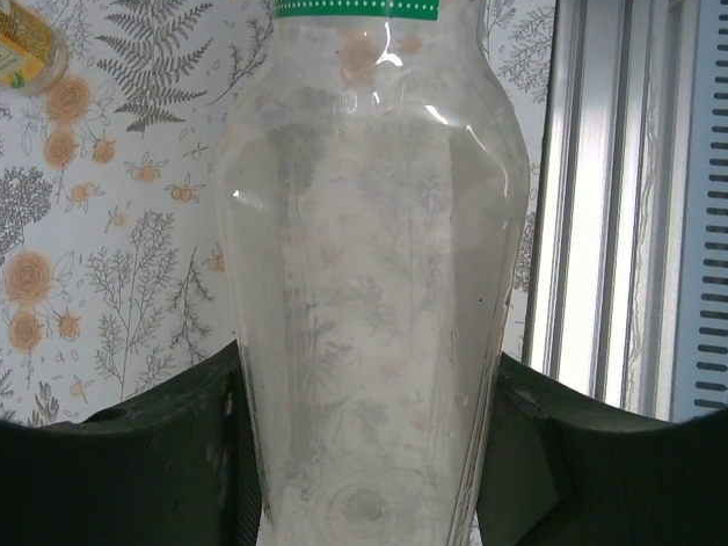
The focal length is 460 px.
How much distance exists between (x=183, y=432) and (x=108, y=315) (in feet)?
1.05

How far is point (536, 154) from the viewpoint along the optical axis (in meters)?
0.31

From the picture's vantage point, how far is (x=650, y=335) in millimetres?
291

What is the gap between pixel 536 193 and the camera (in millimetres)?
309

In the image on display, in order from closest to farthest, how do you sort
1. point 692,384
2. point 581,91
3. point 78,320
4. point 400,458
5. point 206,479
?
1. point 206,479
2. point 400,458
3. point 692,384
4. point 581,91
5. point 78,320

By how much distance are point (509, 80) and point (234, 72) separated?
0.20 metres

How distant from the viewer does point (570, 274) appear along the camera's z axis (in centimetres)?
30.2

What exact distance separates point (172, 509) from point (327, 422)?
4.1 cm

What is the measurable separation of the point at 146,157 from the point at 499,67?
27.2cm

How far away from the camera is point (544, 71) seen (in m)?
0.32

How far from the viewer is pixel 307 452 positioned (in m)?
0.10

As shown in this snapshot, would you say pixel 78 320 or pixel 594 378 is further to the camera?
pixel 78 320

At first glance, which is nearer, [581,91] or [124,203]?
[581,91]

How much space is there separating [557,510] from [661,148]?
12.42 inches

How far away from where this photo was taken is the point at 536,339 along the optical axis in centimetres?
30.1

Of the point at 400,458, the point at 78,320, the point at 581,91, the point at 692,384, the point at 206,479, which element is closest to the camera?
the point at 206,479

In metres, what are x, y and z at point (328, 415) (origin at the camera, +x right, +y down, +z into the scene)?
(-0.008, 0.031, 0.099)

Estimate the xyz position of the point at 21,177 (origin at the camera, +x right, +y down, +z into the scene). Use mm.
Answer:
(-278, -77, 364)

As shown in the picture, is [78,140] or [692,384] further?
[78,140]

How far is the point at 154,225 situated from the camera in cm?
34.4

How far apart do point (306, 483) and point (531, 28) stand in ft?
1.10

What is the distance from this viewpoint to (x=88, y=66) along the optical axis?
0.36 meters

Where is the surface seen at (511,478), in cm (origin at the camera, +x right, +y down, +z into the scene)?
(2.6, 3.7, 8.0)
